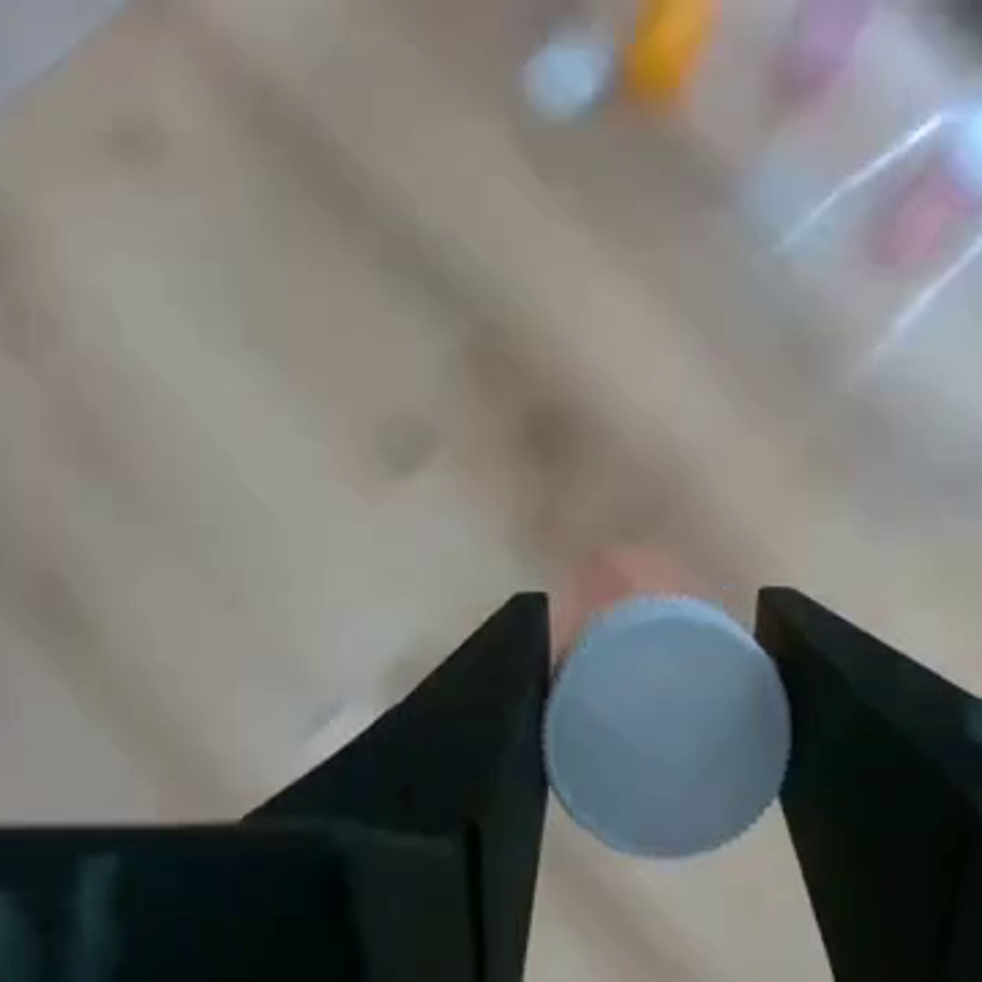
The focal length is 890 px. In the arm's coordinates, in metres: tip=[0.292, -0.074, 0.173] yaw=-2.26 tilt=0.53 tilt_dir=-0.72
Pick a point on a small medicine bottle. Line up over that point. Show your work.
Small medicine bottle: at (664, 724)
Where the gripper would land: (675, 643)
Gap right in the image ≈ -0.004 m
Gap up in the image ≈ -0.008 m
Image right, in the arm's axes = (cos(yaw), sin(yaw)) = (cos(-2.26), sin(-2.26)) = (-0.636, -0.772)
Image up, in the arm's axes = (-sin(yaw), cos(yaw)) = (0.772, -0.636)
Move = gap right × image right + gap up × image up = -0.004 × (-0.636, -0.772) + (-0.008) × (0.772, -0.636) = (-0.004, 0.008) m
Goal = tip + move = (0.292, -0.074) + (-0.004, 0.008) = (0.288, -0.066) m
Distance to move = √((-0.004)² + 0.008²) = 0.009 m
Lined up before moving (within 0.02 m)? 0.009 < 0.02, so yes
